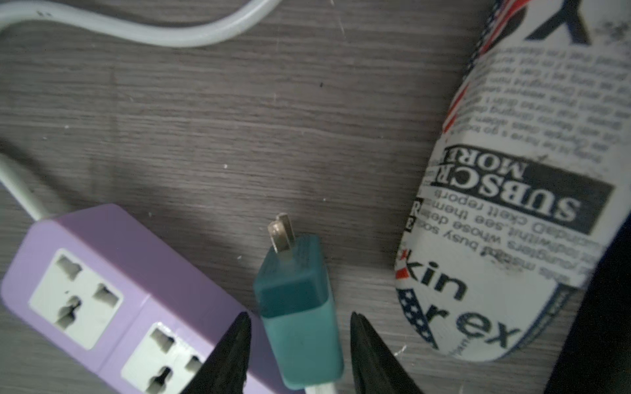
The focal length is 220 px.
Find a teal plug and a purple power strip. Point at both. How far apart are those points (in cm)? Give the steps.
Teal plug: at (300, 307), depth ≈ 7.7 cm
Purple power strip: at (102, 290), depth ≈ 9.4 cm
Offset in the image plane ≈ 8.5 cm
Depth offset = 9.4 - 7.7 = 1.7 cm
Straight-line distance = sqrt(offset in the image plane^2 + depth offset^2) = sqrt(8.5^2 + 1.7^2) = 8.7 cm
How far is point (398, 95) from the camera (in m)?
0.103
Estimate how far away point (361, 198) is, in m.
0.111
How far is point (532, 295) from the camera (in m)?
0.076
